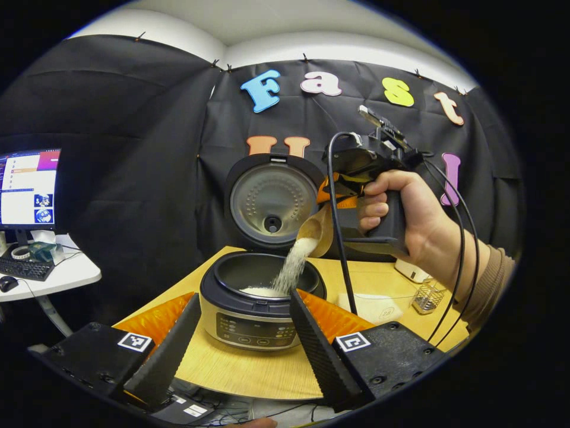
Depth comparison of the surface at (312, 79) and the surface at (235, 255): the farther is the surface at (312, 79).
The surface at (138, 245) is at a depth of 0.670 m.
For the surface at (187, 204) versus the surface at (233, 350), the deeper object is the surface at (187, 204).
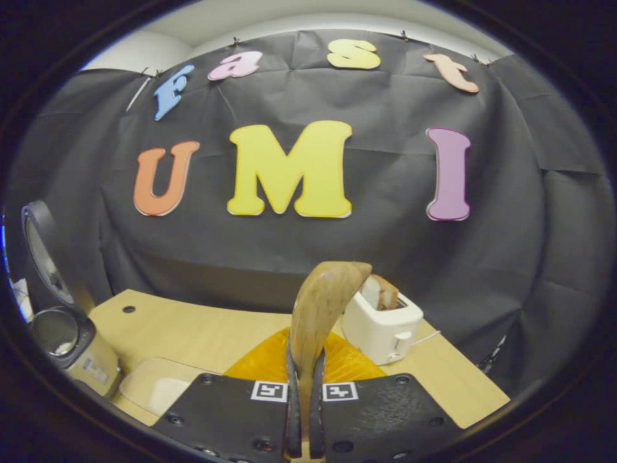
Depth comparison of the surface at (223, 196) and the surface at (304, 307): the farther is the surface at (223, 196).
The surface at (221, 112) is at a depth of 0.602 m.
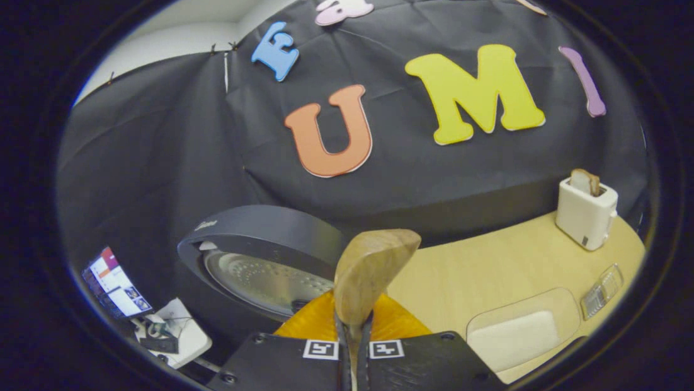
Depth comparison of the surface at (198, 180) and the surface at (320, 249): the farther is the surface at (198, 180).
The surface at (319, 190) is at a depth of 0.733 m.
